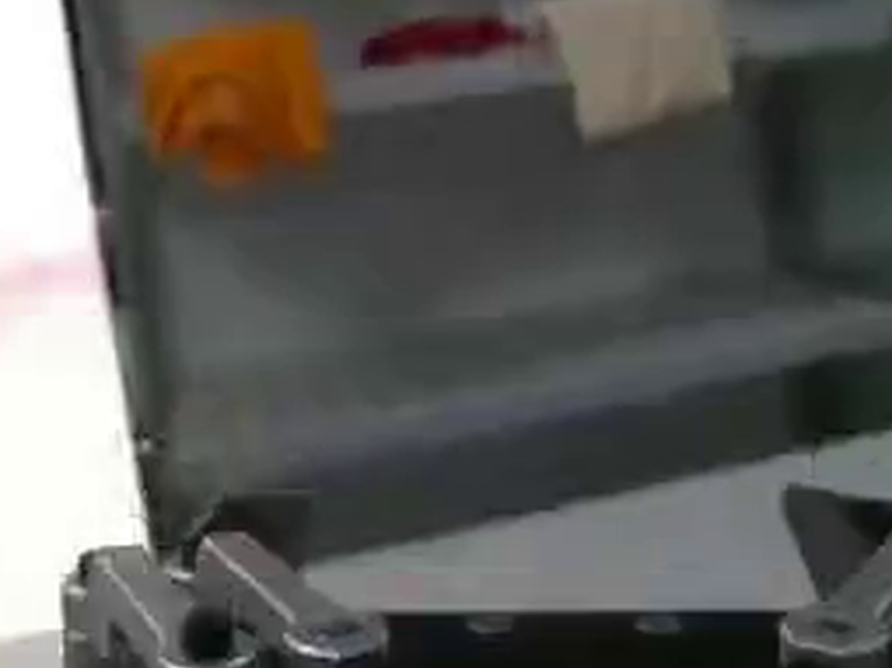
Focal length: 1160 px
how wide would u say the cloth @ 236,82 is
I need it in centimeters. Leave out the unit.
18.1
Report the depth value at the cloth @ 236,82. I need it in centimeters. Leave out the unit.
115.2
